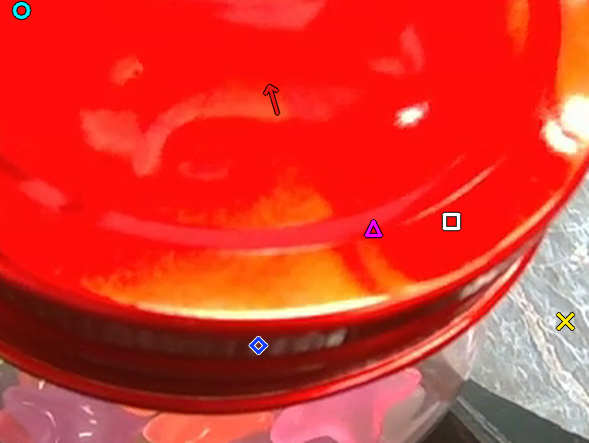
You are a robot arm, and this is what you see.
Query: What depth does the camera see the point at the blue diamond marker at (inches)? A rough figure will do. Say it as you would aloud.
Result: two inches
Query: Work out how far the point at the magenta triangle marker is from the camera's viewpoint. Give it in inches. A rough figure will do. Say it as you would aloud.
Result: two inches
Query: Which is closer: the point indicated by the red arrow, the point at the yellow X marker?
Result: the point indicated by the red arrow
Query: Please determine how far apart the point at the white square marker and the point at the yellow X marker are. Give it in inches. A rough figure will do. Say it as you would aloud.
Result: six inches
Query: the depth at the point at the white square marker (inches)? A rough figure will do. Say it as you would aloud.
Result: two inches
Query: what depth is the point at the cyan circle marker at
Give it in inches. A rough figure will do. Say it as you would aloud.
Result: two inches
